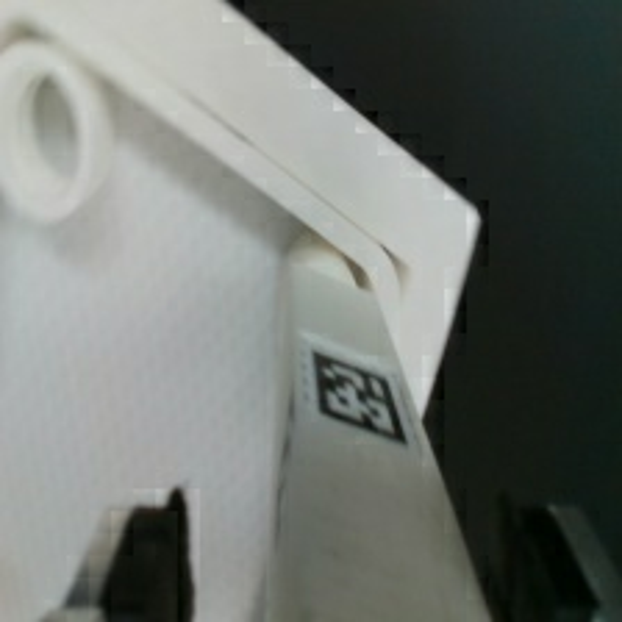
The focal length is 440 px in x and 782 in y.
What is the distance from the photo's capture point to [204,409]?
19.0 centimetres

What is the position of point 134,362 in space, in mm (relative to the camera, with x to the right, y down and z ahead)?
(-75, 13, 183)

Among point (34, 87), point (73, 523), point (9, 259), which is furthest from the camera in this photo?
point (73, 523)

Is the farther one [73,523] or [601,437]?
[601,437]

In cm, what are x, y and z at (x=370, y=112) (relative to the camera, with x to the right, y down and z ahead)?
(2.3, -4.5, 18.2)

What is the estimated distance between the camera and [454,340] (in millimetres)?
202

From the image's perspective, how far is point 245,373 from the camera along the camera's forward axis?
19.0 centimetres

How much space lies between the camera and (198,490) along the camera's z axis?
19.6 centimetres

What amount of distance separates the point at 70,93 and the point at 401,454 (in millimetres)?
121

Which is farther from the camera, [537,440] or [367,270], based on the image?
[537,440]

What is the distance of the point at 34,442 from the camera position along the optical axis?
183mm

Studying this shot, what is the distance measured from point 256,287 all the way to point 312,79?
0.058 metres

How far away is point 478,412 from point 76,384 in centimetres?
18.0

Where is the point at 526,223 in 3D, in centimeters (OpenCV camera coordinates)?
(9.5, -2.1, 19.9)

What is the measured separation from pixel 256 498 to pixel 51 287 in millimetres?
98

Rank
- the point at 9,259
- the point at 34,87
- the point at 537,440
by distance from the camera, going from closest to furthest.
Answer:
the point at 34,87 → the point at 9,259 → the point at 537,440

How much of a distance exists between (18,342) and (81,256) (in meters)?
0.033

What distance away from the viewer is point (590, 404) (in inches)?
8.62

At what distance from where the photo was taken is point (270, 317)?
0.615 ft

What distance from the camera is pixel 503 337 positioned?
0.677 ft

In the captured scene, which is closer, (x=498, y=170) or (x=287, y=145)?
(x=287, y=145)

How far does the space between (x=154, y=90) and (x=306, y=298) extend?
6.4 cm

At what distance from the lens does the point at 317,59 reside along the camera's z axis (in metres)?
0.176
